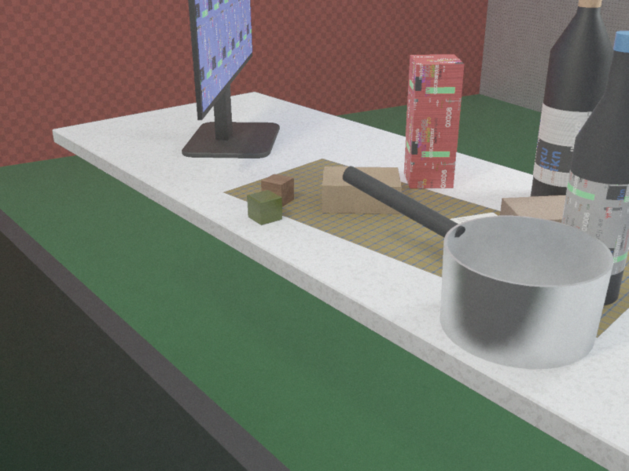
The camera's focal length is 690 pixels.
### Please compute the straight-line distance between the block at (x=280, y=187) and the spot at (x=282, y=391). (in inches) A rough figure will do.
34 in

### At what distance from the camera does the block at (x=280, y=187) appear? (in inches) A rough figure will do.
42 in

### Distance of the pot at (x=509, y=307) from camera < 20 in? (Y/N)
N

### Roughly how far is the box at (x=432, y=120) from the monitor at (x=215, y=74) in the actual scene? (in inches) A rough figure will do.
15 in

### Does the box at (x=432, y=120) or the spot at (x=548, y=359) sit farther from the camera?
The box at (x=432, y=120)

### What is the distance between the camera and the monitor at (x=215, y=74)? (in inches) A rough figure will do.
46 in

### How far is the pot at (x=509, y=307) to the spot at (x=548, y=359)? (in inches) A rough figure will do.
3 in

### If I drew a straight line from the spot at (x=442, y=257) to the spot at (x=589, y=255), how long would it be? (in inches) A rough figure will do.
8 in

